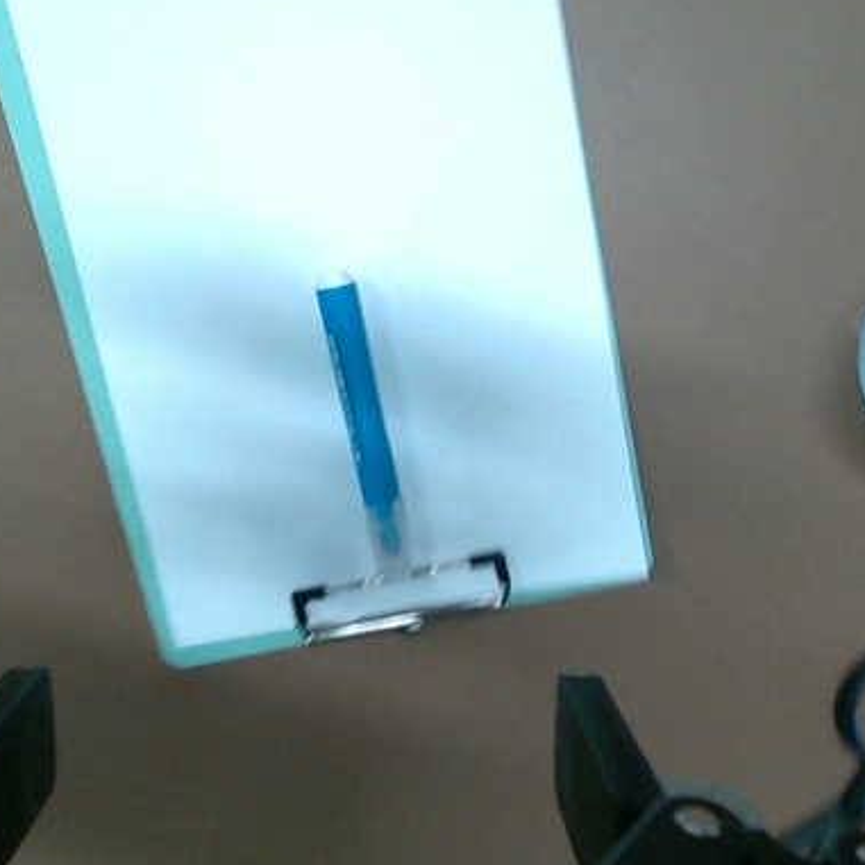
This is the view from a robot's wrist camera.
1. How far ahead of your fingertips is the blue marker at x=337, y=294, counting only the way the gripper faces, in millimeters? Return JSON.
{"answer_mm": 196}
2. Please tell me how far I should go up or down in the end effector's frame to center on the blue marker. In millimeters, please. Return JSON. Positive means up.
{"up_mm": 71}
